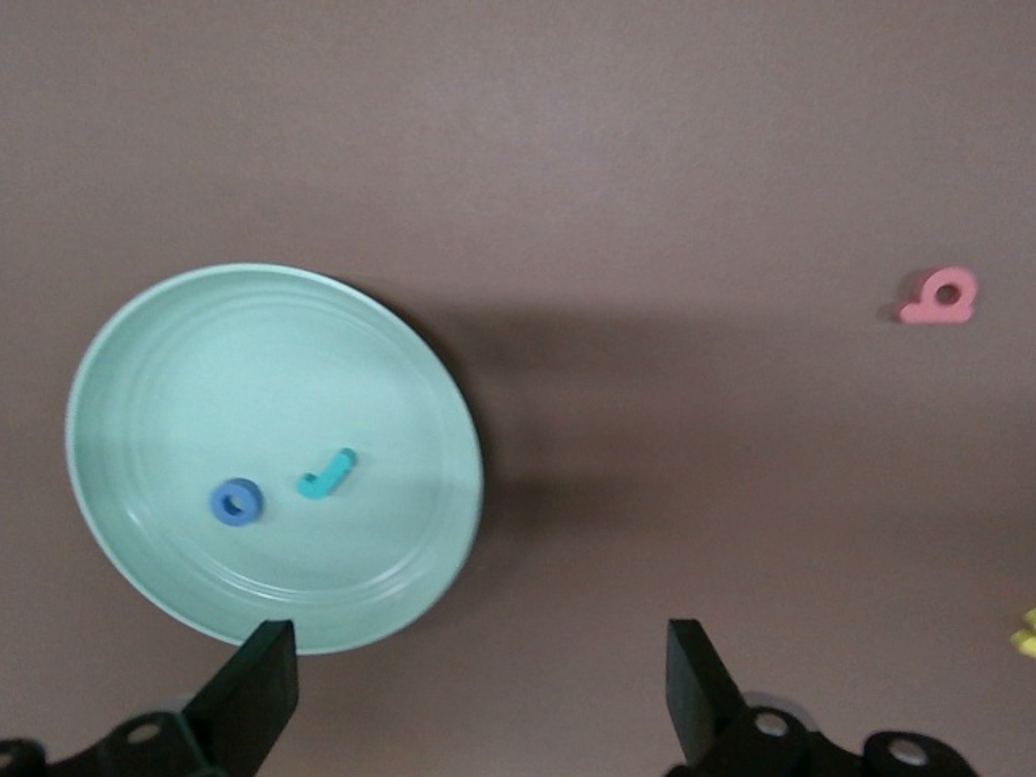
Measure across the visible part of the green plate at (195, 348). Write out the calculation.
Actual span ≈ 19.5 cm
Edge pixels: (65, 428), (482, 485)
Apparent span = √((482 - 65)² + (485 - 428)²) = 421 px
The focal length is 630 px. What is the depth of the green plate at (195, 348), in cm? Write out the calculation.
Depth = focal length · actual span / apparent span = 630 · 19.5 / 421 = 29.2 cm
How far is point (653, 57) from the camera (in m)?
0.269
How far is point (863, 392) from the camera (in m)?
0.305
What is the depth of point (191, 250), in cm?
29.5
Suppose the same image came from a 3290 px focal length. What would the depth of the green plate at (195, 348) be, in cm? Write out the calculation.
Depth = focal length · actual span / apparent span = 3290 · 19.5 / 421 = 152.4 cm
